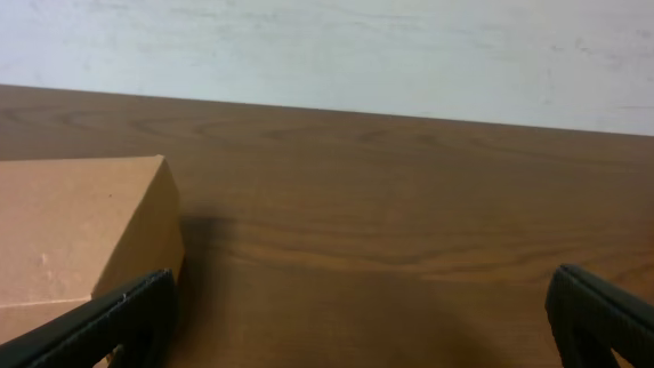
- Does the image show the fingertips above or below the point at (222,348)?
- Above
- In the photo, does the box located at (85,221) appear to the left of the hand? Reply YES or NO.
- YES
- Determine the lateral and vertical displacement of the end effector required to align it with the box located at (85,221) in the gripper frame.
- Left 150 mm, then down 45 mm
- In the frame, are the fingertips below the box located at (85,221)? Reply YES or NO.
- YES
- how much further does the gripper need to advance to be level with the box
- Roughly 100 mm
